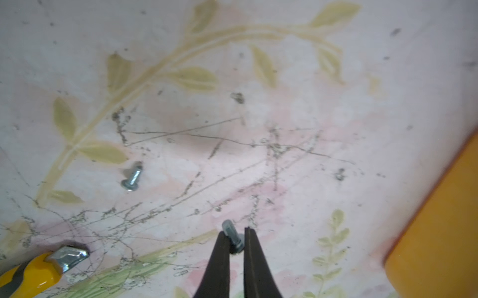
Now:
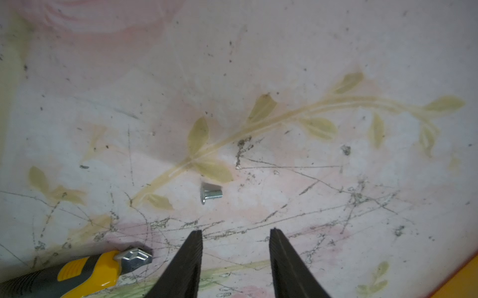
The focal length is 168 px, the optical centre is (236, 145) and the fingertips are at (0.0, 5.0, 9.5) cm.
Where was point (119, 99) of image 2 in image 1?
out of view
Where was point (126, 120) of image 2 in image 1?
out of view
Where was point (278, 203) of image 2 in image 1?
[190, 172]
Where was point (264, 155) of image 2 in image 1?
[147, 124]
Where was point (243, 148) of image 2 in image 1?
[121, 122]
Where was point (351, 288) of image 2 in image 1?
[311, 243]
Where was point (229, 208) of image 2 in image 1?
[140, 188]
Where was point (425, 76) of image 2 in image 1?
out of view
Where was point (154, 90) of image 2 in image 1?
out of view
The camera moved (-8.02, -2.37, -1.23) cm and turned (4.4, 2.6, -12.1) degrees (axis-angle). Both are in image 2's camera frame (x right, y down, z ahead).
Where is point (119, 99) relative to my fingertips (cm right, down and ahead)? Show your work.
In image 1: out of view, so can't triangulate
Depth by eye ≈ 10.1 cm
Right of the camera ≈ -7.0 cm
Down from the camera ≈ -2.6 cm
From the fingertips = (right, down, depth) - fingertips = (-7.0, -2.6, 10.1) - (0.0, 5.0, 9.5) = (-7.0, -7.6, 0.6) cm
Is that point where the fingertips would close? no
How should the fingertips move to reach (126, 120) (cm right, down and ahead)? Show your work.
In image 1: out of view, so can't triangulate
Depth by eye ≈ 10.6 cm
Right of the camera = (x - centre x) × depth / focal length = (126 - 236) × 10.6 / 168 = -6.9 cm
Down from the camera = (y - centre y) × depth / focal length = (120 - 145) × 10.6 / 168 = -1.6 cm
From the fingertips = (right, down, depth) - fingertips = (-6.9, -1.6, 10.6) - (0.0, 5.0, 9.5) = (-6.9, -6.6, 1.1) cm
Is that point where the fingertips would close? no
